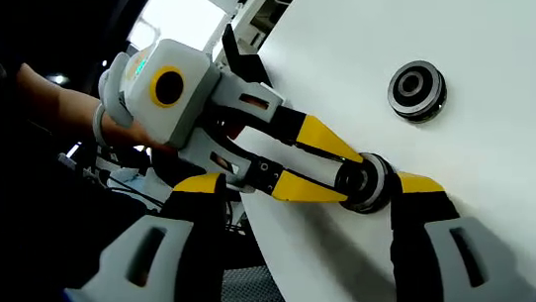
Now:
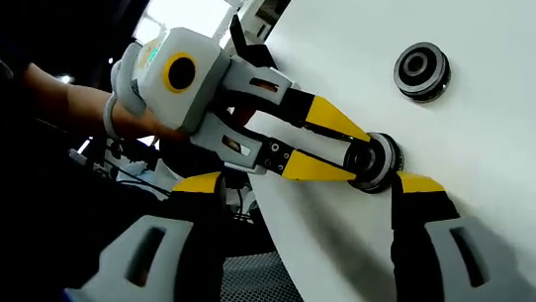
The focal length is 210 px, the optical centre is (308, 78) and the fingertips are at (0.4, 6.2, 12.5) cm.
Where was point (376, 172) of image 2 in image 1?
[369, 193]
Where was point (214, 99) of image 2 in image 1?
[202, 113]
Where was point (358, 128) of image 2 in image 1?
[350, 148]
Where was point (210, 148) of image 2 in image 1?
[198, 163]
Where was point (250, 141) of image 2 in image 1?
[239, 159]
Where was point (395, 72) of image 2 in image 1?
[389, 92]
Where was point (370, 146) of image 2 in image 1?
[362, 167]
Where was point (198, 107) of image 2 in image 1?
[186, 122]
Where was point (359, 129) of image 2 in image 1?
[351, 149]
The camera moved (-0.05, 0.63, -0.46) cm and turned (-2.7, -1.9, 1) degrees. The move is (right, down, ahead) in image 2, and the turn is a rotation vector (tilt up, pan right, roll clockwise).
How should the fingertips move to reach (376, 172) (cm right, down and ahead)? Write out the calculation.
In image 1: (369, 193)
Lens distortion: too large to triangulate
Depth by eye ≈ 11.8 cm
Right of the camera ≈ 4.3 cm
Down from the camera ≈ 6.0 cm
Offset = (right, down, depth) − fingertips = (4.3, 6.0, 11.8) − (0.4, 6.2, 12.5) = (3.9, -0.2, -0.7) cm
Is that point where the fingertips would close? maybe
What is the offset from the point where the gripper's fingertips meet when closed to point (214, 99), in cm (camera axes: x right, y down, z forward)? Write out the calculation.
In image 1: (202, 113)
Lens distortion: too large to triangulate
Depth by eye ≈ 15.4 cm
Right of the camera ≈ -7.5 cm
Down from the camera ≈ 1.7 cm
Offset = (right, down, depth) − fingertips = (-7.5, 1.7, 15.4) − (0.4, 6.2, 12.5) = (-7.9, -4.5, 2.9) cm
Is that point where the fingertips would close? no
